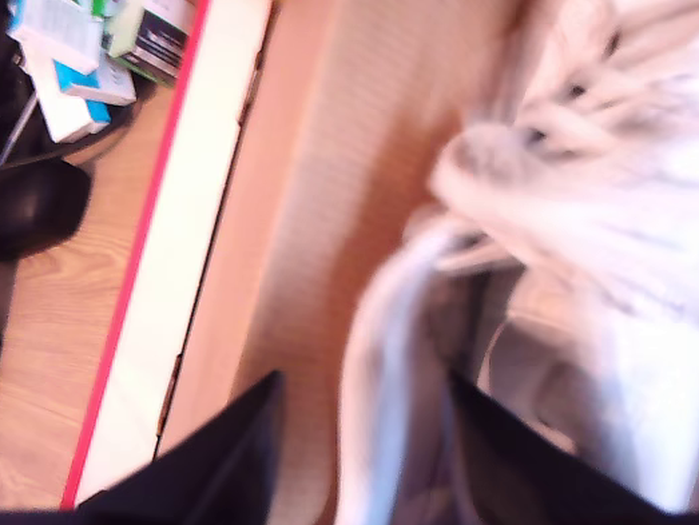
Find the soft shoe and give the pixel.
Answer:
[614,207]

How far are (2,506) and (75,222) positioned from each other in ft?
0.723

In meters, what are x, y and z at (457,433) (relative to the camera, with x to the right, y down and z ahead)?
(0.020, 0.032, 0.114)

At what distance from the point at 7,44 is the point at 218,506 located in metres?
0.665

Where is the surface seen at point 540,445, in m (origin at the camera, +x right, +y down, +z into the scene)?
(0.030, 0.029, 0.096)

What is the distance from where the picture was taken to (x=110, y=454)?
32.2cm

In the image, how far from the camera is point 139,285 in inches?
13.00

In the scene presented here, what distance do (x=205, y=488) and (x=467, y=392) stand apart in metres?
0.055

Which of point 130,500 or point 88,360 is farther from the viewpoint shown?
point 88,360

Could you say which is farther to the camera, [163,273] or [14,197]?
[14,197]

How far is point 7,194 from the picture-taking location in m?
0.494

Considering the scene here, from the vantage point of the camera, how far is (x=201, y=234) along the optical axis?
0.340m

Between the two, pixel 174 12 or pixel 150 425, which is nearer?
pixel 150 425

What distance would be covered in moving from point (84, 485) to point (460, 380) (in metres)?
0.270

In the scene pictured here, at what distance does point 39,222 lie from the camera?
1.583 feet

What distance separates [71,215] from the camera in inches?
19.21

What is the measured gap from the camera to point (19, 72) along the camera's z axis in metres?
0.594

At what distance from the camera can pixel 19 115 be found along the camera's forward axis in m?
0.580
